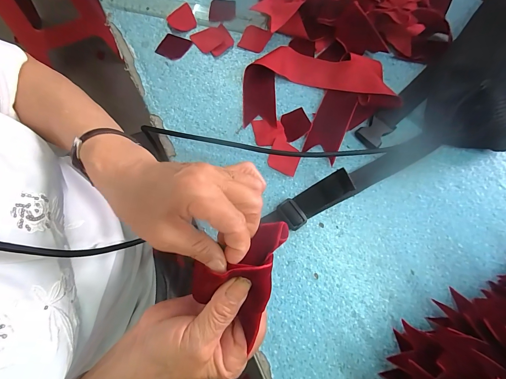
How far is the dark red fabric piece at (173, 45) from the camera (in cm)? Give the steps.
Edges: (161, 41), (186, 52)
Actual size ~ 3.4 cm
Size in the image = sqrt((186 - 161)**2 + (52 - 41)**2) = 27 px
Focal length ~ 280 px
Distance from the camera = focal length * actual size / size in the image = 280 * 3.4 / 27 = 35.3 cm
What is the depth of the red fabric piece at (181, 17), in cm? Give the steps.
Edges: (168, 26), (193, 12)
Actual size ~ 3.6 cm
Size in the image = sqrt((193 - 168)**2 + (26 - 12)**2) = 29 px
Distance from the camera = focal length * actual size / size in the image = 280 * 3.6 / 29 = 34.8 cm
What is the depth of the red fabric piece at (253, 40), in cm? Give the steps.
Edges: (260, 28), (249, 51)
Actual size ~ 3.2 cm
Size in the image = sqrt((260 - 249)**2 + (51 - 28)**2) = 25 px
Distance from the camera = focal length * actual size / size in the image = 280 * 3.2 / 25 = 35.8 cm
